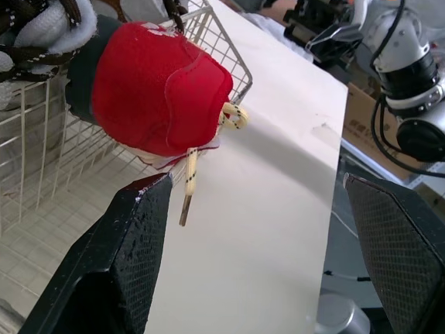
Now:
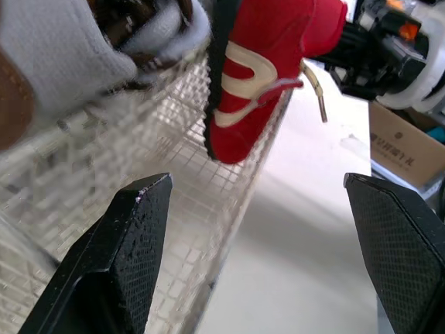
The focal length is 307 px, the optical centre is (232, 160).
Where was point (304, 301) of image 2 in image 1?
[245, 276]
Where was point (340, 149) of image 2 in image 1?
[309, 137]
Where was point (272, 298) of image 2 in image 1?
[213, 272]
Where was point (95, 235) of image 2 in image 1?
on the gripper
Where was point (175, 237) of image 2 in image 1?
hidden
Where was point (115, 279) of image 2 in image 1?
on the gripper
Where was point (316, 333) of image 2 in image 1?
[251, 305]
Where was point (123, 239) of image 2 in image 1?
on the gripper
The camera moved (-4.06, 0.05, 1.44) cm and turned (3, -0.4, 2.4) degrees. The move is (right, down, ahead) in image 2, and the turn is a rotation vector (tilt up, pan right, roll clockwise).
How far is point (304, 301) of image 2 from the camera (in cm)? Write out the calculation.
Same point in image 1: (245, 276)
Lens distortion: small
Corrected for the turn = (245, 276) rotated by (-3, 0.4, -2.4) degrees = (253, 294)
Disparity in x = 253 - 304 = -51 px
Pixels from centre = 253 - 232 = 21 px
Depth = (focal length * move right - pixels from centre * move ahead) / disparity = (307 * (-4.06) - 21 * 1.44) / (-51) = (-1246.42 - 30.24) / (-51) = -1276.66 / (-51) = 25.0 cm
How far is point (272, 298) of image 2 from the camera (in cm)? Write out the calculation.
Same point in image 1: (213, 272)
Lens distortion: small
Corrected for the turn = (213, 272) rotated by (-3, 0.4, -2.4) degrees = (220, 291)
Disparity in x = 220 - 272 = -52 px
Pixels from centre = 220 - 232 = -12 px
Depth = (focal length * move right - pixels from centre * move ahead) / disparity = (307 * (-4.06) - (-12) * 1.44) / (-52) = (-1246.42 - (-17.28)) / (-52) = -1229.14 / (-52) = 23.6 cm
